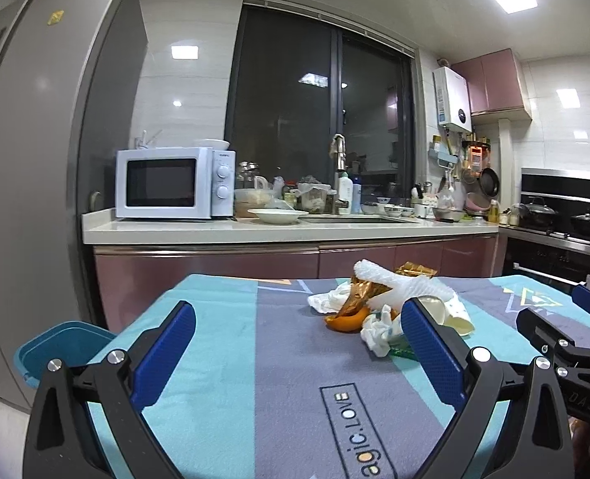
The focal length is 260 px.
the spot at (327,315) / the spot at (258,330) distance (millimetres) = 120
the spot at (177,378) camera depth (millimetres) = 226
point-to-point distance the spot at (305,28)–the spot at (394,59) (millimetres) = 819
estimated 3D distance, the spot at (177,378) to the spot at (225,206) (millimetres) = 736
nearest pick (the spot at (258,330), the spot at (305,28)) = spot at (258,330)
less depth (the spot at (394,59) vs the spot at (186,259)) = spot at (186,259)
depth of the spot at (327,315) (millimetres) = 407
